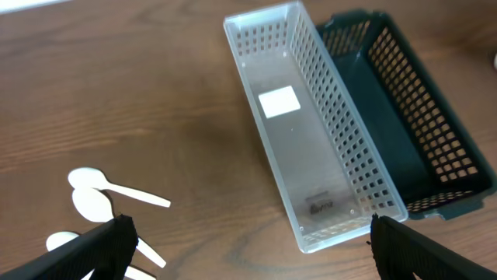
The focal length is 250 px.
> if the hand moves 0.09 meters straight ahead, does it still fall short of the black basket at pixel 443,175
yes
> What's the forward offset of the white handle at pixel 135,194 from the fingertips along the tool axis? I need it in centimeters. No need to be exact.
I'd say 23 centimeters.
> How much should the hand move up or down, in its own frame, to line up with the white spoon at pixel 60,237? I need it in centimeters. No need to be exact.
The TCP, moving up or down in the gripper's own frame to center on the white spoon at pixel 60,237, needs to go 20 centimeters down.
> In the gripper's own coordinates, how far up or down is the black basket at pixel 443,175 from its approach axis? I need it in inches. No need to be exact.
The TCP, moving up or down in the tool frame to center on the black basket at pixel 443,175, needs to go 5 inches down.
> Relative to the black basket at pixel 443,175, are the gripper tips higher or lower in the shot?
In the shot, the gripper tips appear lower than the black basket at pixel 443,175.
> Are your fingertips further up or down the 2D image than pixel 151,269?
In the 2D image, the fingertips appear further up.
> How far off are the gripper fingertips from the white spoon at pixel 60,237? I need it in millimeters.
About 383 millimeters straight-line.
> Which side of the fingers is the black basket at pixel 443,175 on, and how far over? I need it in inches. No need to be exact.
For the black basket at pixel 443,175: 11 inches right.
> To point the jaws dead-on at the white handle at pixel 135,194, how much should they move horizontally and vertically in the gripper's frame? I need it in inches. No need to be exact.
Aligning the claw with the white handle at pixel 135,194 in the tool frame takes 7 inches left and 6 inches down.
